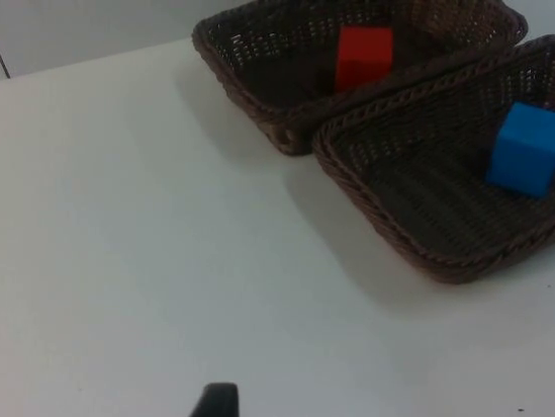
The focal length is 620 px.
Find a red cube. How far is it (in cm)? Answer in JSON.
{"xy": [364, 56], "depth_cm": 58.0}
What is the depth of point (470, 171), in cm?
54.6
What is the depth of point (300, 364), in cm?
45.0
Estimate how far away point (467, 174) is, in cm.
54.3
